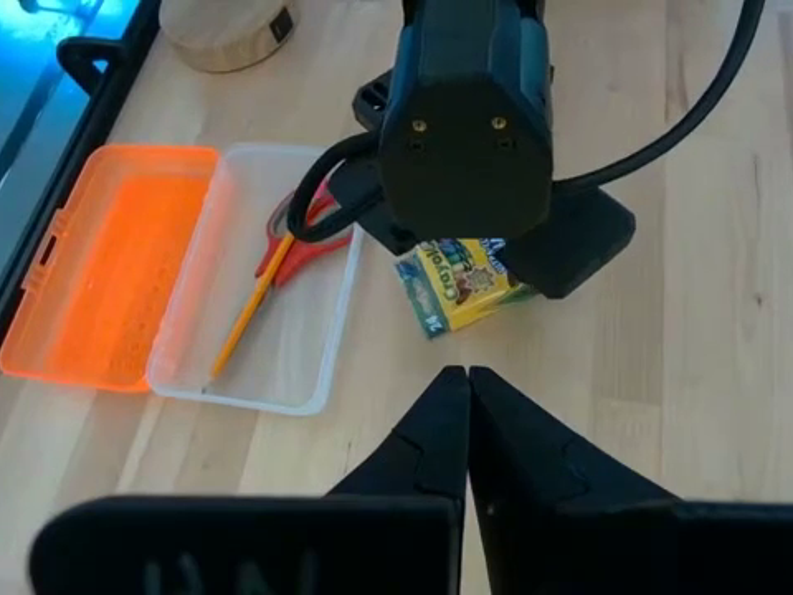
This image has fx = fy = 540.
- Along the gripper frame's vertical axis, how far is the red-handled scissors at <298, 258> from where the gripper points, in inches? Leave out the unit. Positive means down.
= 2.3
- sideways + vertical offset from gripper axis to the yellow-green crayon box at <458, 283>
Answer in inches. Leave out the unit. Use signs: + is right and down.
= (0.7, 2.5)
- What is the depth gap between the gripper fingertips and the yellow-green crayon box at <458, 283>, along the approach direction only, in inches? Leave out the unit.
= 10.5
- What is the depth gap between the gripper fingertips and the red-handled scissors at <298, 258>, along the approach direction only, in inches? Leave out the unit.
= 12.7
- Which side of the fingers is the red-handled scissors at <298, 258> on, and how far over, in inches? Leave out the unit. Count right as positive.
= -4.3
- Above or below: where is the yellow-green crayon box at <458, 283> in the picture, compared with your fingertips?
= Above
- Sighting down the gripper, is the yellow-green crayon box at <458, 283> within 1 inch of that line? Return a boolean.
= False
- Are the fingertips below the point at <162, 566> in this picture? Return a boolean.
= False
